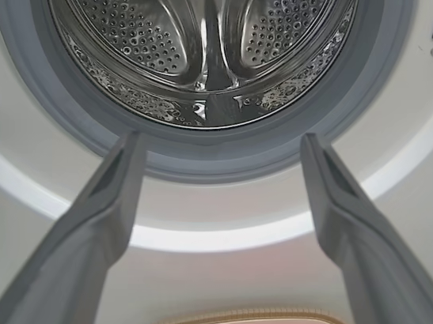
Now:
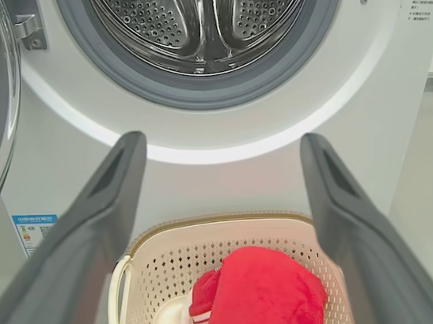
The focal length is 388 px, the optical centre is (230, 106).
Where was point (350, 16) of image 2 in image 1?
[414, 70]
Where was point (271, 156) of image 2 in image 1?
[290, 242]
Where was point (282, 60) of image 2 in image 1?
[317, 125]
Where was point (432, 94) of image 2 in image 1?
out of view
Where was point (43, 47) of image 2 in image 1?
out of view
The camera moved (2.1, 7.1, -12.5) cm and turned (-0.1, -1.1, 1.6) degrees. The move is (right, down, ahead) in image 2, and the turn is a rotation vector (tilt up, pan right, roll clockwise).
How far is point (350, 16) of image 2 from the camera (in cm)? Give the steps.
Same point in image 1: (414, 70)
Lens distortion: small
Corrected for the turn = (414, 70) rotated by (0.1, 1.1, -1.6) degrees = (422, 64)
Disparity in x = 422 − 350 = 72 px
Pixels from centre = 422 − 230 = 192 px
Depth = (focal length × move right − pixels from centre × move ahead) ÷ disparity = (388 × 2.1 − 192 × (-12.5)) ÷ 72 = (814.8 − (-2400)) ÷ 72 = 3214.8 ÷ 72 = 44.7 cm
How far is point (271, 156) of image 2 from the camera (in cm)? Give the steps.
Same point in image 1: (290, 242)
Lens distortion: small
Corrected for the turn = (290, 242) rotated by (0.1, 1.1, -1.6) degrees = (301, 240)
Disparity in y = 240 − 156 = 84 px
Pixels from centre = 240 − 106 = 134 px
Depth = (focal length × move down − pixels from centre × move ahead) ÷ disparity = (388 × 7.1 − 134 × (-12.5)) ÷ 84 = (2754.8 − (-1675)) ÷ 84 = 4429.8 ÷ 84 = 52.7 cm
